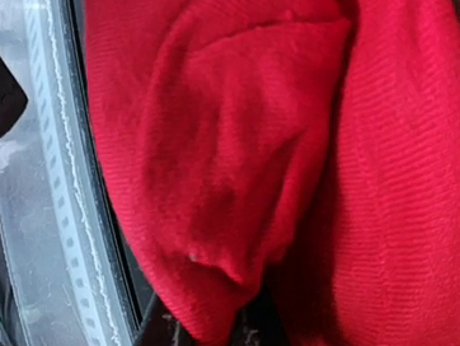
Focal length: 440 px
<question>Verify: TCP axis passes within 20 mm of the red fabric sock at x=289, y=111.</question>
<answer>No.</answer>
